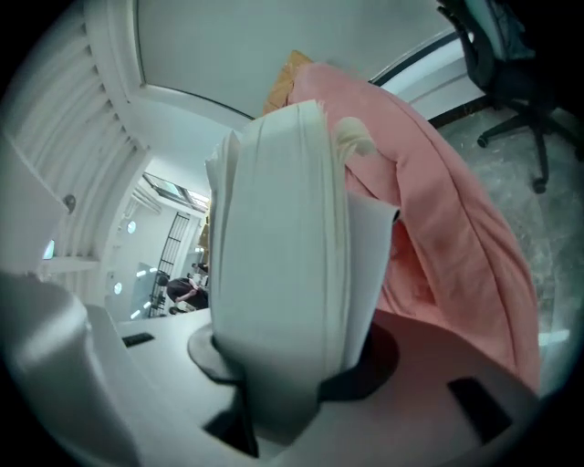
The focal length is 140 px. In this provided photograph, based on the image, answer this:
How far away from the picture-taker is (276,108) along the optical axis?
2.571 feet

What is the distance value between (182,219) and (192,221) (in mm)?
451

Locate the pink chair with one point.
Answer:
(446, 227)

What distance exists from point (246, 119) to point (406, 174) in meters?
1.542

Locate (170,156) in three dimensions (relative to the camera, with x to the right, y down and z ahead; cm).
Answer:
(-194.3, -121.1, 163.1)

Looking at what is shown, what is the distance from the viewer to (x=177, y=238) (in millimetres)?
4926

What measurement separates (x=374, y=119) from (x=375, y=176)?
0.110m

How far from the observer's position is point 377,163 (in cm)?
22.5

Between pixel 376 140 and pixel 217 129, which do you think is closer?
pixel 376 140

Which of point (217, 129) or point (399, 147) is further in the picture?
point (217, 129)

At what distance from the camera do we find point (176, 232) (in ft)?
16.111

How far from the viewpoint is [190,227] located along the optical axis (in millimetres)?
5200

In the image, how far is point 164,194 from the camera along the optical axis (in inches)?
161.04

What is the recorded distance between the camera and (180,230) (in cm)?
497.8

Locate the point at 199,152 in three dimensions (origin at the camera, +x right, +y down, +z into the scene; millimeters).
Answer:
(-1209, -1042, 1482)

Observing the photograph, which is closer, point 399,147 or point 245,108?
point 399,147

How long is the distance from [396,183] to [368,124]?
0.390 ft

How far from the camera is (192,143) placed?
1326mm
